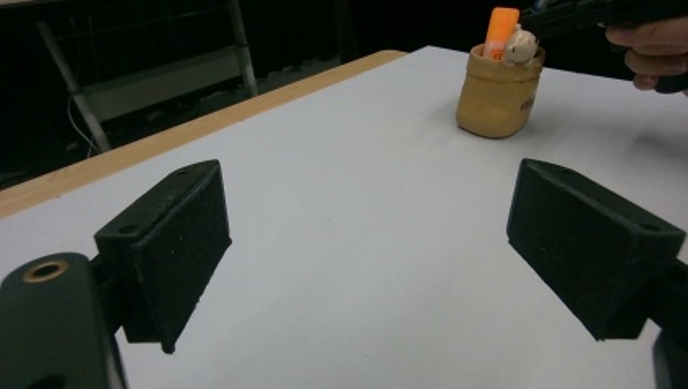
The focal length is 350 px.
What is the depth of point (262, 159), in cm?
36.0
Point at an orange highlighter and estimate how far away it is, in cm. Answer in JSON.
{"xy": [505, 15], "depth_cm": 35.7}
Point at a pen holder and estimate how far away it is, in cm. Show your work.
Pixel: (500, 85)
Edges: (465, 80), (534, 97)
Span in pixels = √((534 − 465)² + (97 − 80)²) = 71 px
Real span ≈ 7.0 cm
Distance = focal length × real span / span in pixels = 350 × 7.0 / 71 = 34.5 cm
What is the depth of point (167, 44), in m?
1.838
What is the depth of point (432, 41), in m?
1.126
